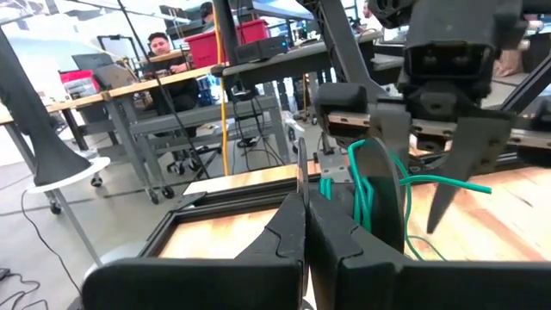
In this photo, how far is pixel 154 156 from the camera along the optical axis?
2.292 metres

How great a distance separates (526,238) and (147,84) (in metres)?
2.152

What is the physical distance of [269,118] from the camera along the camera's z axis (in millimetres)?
2089

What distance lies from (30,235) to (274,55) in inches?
106.79

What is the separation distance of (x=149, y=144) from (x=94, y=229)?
0.782m

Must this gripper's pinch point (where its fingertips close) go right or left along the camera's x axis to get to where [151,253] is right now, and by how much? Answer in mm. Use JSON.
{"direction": "left", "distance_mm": 208}

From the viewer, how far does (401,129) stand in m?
0.203

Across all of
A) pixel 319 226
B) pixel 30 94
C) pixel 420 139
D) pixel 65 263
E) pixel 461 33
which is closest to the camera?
pixel 319 226

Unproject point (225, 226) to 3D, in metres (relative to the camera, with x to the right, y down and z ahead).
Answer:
(-0.090, 0.119, 0.485)

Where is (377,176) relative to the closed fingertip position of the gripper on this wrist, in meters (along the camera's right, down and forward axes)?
(0.032, -0.011, 0.007)

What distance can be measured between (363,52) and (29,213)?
346.6cm

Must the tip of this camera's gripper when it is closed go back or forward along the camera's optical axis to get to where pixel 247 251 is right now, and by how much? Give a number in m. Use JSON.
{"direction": "back", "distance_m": 0.048}

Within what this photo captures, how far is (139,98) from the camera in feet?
7.571

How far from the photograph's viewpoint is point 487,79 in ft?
0.610

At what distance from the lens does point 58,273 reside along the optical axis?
173.3cm

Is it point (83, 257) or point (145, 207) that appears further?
point (145, 207)

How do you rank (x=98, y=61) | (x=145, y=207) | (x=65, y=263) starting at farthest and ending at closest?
(x=98, y=61) > (x=145, y=207) > (x=65, y=263)

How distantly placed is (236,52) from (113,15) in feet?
15.893

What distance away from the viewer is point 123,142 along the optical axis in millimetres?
2188

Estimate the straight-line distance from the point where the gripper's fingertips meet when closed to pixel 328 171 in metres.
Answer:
0.428

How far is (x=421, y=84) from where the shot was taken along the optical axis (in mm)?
207

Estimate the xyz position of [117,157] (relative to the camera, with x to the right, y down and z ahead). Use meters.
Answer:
(-1.588, -0.006, 2.744)

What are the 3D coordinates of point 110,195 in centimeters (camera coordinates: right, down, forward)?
(-163.7, 37.4, 270.9)

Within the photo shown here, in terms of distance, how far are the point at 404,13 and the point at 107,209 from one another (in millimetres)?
2791

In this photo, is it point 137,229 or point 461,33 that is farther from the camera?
point 137,229

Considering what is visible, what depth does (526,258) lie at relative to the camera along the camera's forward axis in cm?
29.5

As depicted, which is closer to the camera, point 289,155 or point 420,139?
point 420,139
